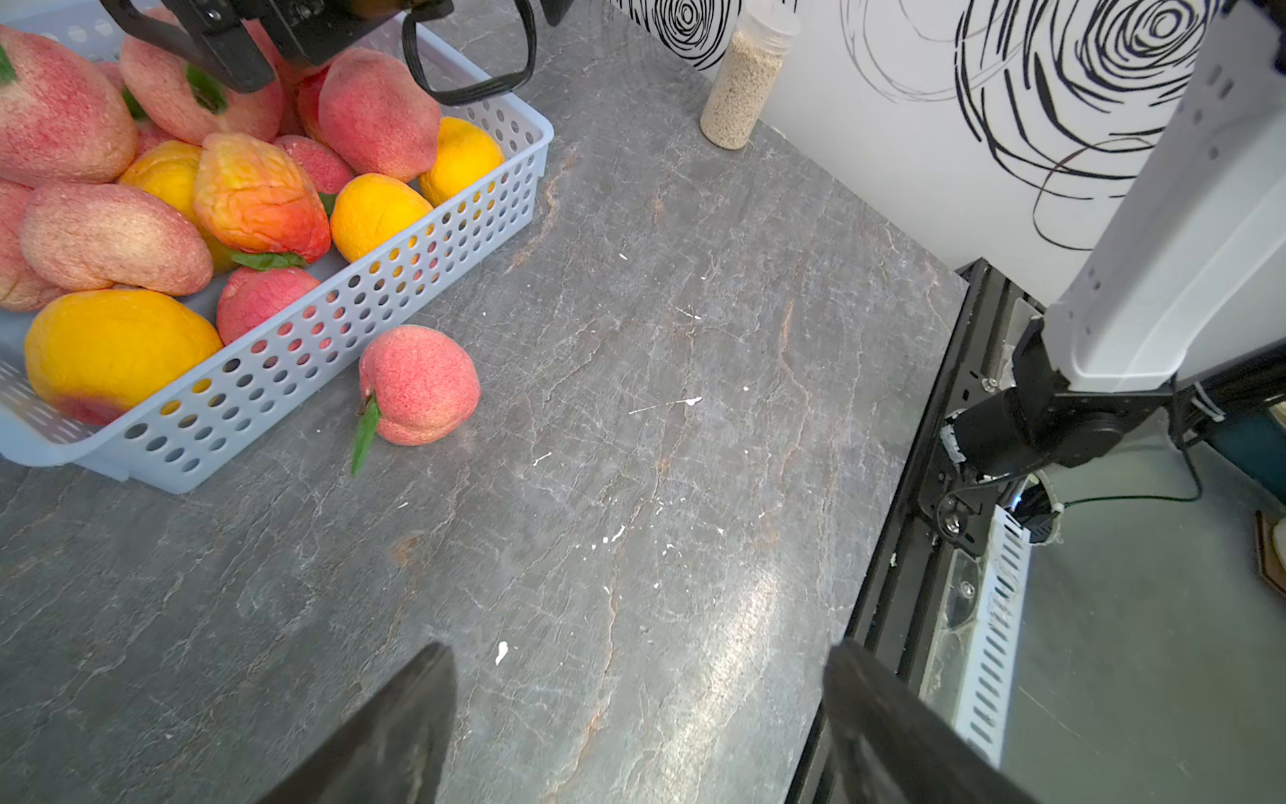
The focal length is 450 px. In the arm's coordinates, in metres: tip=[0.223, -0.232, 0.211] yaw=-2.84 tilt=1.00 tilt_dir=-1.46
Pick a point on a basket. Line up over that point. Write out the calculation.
Basket: at (167, 445)
Going straight down, the gripper lands at: (542, 668)
Error right in the image ≈ -0.197 m
Error up in the image ≈ 0.091 m
Image right, in the arm's axes = (cos(yaw), sin(yaw)) = (cos(-2.84), sin(-2.84)) = (-0.955, -0.297)
Image up, in the arm's axes = (-sin(yaw), cos(yaw)) = (0.297, -0.955)
Move = error right × image right + error up × image up = -0.197 × (-0.955, -0.297) + 0.091 × (0.297, -0.955) = (0.215, -0.028) m
Goal = tip + move = (0.223, -0.232) + (0.215, -0.028) = (0.438, -0.260) m
Distance to move = √(0.215² + (-0.028)²) = 0.217 m
Lined up before the move (within 0.02 m)? 0.217 ≥ 0.02, so no
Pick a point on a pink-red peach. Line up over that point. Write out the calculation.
Pink-red peach: at (417, 372)
Going straight down, the gripper lands at: (542, 668)
Error right in the image ≈ -0.091 m
Error up in the image ≈ 0.139 m
Image right, in the arm's axes = (cos(yaw), sin(yaw)) = (cos(-2.84), sin(-2.84)) = (-0.955, -0.297)
Image up, in the arm's axes = (-sin(yaw), cos(yaw)) = (0.297, -0.955)
Move = error right × image right + error up × image up = -0.091 × (-0.955, -0.297) + 0.139 × (0.297, -0.955) = (0.128, -0.106) m
Goal = tip + move = (0.223, -0.232) + (0.128, -0.106) = (0.351, -0.338) m
Distance to move = √(0.128² + (-0.106)²) = 0.166 m
Lined up before the move (within 0.02 m)? 0.166 ≥ 0.02, so no
